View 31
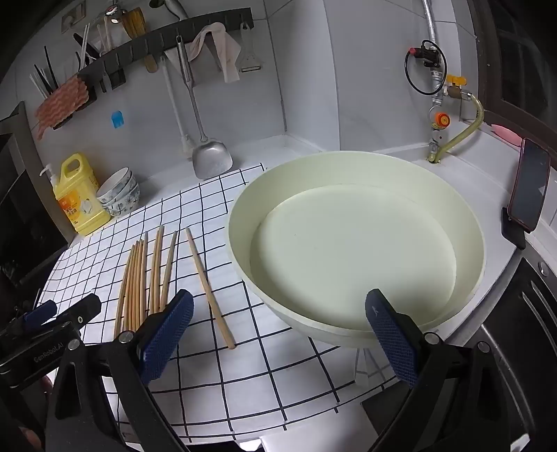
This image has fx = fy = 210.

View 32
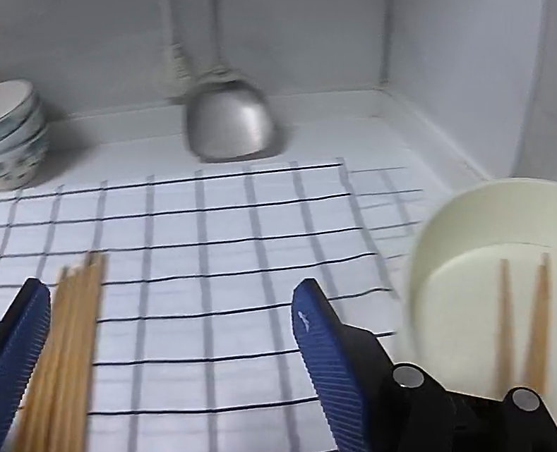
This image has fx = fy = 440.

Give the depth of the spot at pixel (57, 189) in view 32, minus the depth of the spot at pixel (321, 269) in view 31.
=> 169 millimetres.
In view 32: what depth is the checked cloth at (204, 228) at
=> Approx. 372 millimetres.
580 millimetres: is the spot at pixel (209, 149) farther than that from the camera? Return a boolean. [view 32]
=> False
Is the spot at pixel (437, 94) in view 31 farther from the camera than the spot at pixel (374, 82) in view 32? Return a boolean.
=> False
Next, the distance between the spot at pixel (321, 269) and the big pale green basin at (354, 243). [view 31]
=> Approx. 54 millimetres.
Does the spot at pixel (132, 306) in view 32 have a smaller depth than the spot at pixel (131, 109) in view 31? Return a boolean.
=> True
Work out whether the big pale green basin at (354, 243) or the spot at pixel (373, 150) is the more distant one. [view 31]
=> The spot at pixel (373, 150).
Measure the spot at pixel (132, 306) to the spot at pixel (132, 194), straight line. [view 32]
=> Approx. 128 millimetres.
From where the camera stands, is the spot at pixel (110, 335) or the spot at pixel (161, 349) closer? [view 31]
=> The spot at pixel (161, 349).
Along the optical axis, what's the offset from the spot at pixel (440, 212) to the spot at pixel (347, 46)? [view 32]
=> Approx. 235 millimetres.
